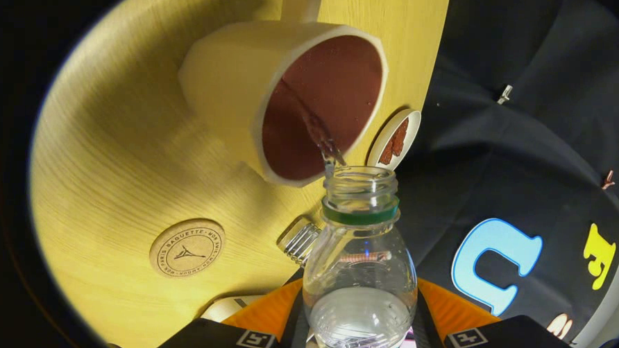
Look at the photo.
Prompt: please estimate depth for the coaster at pixel (394, 139)
Use mm.
Response: 485 millimetres

Prompt: 200 millimetres: is the bottle at pixel (359, 261) farther than that from the camera? Return a boolean.
Response: false

Prompt: What distance is the spot at pixel (426, 132) from the camera at in mm?
Response: 761 millimetres

